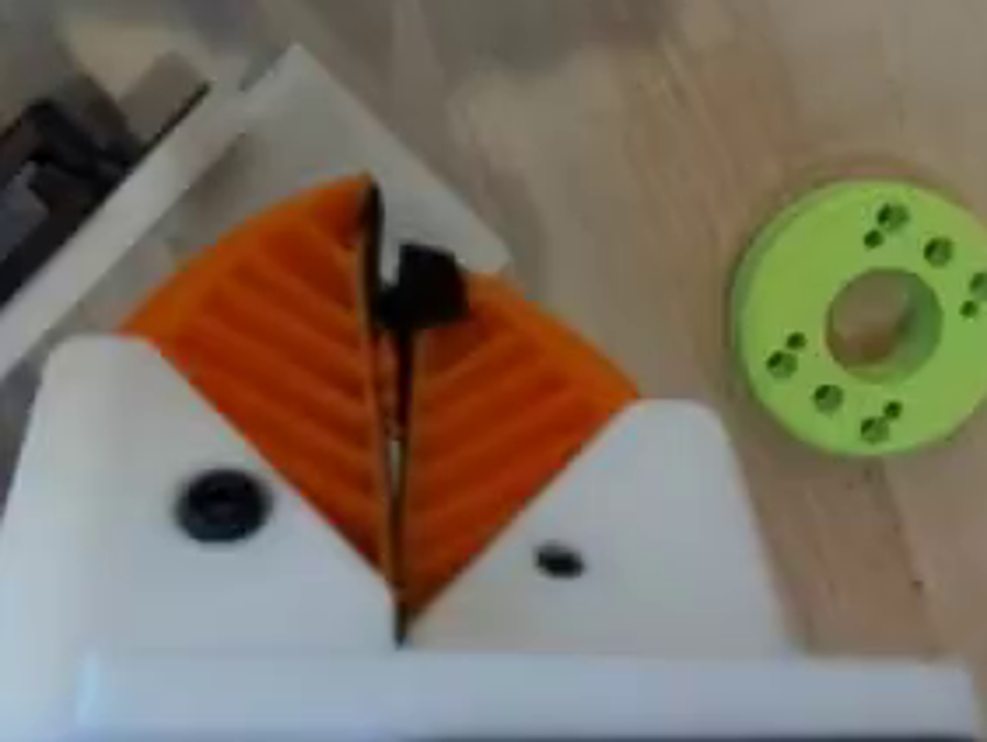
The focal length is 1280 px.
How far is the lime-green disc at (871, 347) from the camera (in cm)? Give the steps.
Real span ~ 8.9 cm
Endpoints: (871, 183), (871, 456)
Span in pixels = 456 - 183 = 273 px
Distance = focal length * real span / span in pixels = 1280 * 8.9 / 273 = 41.7 cm
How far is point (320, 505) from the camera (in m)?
0.144
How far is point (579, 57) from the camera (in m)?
0.404
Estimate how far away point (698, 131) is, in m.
0.410
